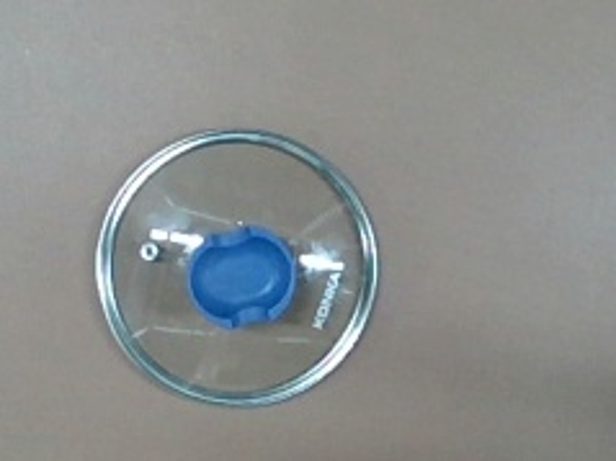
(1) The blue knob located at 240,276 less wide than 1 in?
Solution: no
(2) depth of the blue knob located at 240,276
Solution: about 56.8 cm
